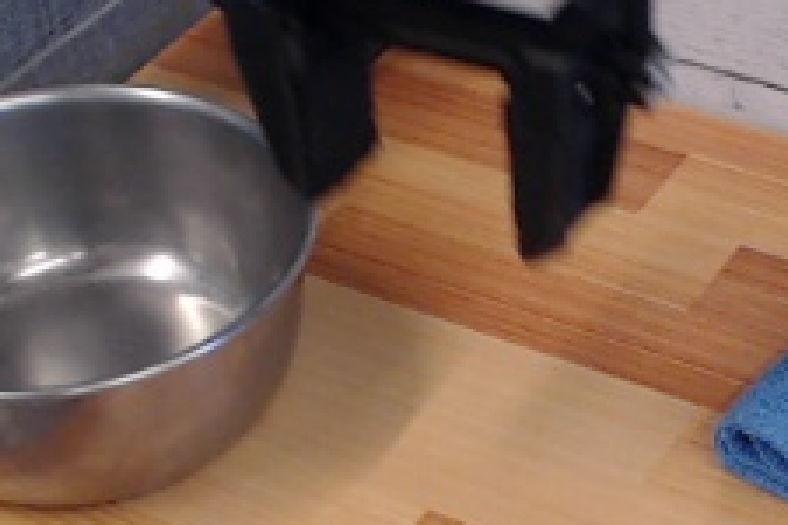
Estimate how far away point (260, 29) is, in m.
0.43
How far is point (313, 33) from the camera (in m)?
0.44
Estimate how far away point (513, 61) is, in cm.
40.5
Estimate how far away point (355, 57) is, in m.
0.46
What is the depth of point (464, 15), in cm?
41.8
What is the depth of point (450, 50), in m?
0.42
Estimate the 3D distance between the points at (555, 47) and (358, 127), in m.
0.08
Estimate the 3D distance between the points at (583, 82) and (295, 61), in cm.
6.8
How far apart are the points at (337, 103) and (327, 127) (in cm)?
0.6
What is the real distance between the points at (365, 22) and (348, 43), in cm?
2.5
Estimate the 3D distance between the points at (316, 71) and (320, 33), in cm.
0.8
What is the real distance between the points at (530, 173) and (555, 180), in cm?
0.5
